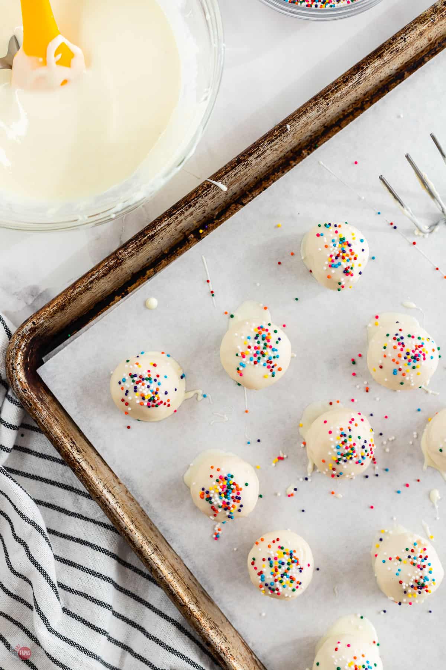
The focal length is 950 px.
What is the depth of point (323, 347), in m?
0.451
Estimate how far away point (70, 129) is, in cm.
39.6
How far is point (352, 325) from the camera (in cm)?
45.2
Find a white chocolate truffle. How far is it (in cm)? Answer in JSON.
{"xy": [255, 348], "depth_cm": 43.7}
